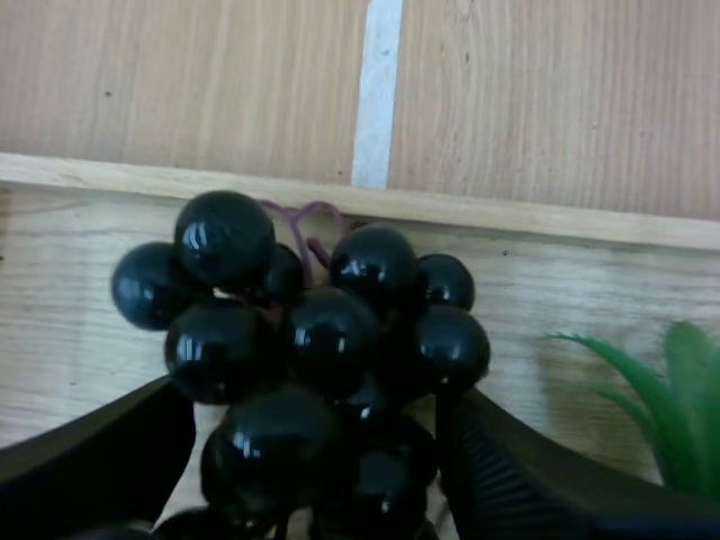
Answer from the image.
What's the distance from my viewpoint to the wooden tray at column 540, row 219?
11.8 cm.

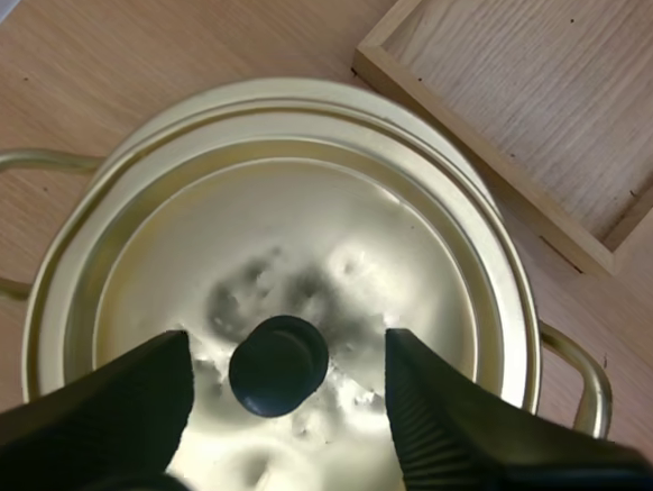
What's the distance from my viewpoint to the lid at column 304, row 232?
14.7 cm.

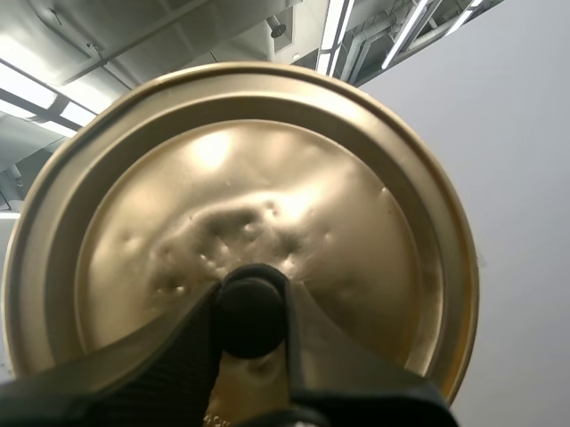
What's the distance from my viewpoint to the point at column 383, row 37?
361.8 cm.

